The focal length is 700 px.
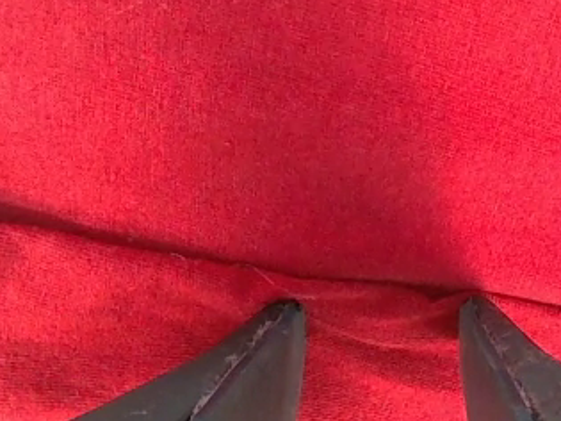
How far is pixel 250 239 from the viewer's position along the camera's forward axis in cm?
14.2

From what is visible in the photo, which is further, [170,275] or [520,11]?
[170,275]

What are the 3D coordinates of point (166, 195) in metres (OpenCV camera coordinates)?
(-0.021, -0.003, 0.139)

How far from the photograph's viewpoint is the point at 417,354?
15.1cm

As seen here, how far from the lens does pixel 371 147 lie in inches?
5.18

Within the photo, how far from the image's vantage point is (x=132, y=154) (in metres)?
0.135

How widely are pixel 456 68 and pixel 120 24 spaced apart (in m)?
0.059

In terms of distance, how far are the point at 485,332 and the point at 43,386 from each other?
9.2cm

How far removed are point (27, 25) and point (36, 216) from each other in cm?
3.7

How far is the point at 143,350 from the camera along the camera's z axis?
15.0 centimetres

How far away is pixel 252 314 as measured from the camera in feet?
0.478

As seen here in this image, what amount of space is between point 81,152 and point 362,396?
0.077 metres

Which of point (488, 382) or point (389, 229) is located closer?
point (488, 382)

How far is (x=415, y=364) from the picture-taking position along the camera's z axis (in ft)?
0.498

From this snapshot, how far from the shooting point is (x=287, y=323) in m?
0.137

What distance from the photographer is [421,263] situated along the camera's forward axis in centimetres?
14.0

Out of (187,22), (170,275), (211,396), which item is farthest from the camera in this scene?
(170,275)

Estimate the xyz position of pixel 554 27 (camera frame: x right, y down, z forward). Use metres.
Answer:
(0.049, -0.033, 0.119)

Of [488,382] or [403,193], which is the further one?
[403,193]

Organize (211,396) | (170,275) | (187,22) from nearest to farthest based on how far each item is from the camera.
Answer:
(211,396), (187,22), (170,275)

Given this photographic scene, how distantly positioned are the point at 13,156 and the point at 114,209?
20mm

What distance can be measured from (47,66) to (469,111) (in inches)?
2.96

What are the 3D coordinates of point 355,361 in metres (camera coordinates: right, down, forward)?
(0.017, 0.033, 0.153)
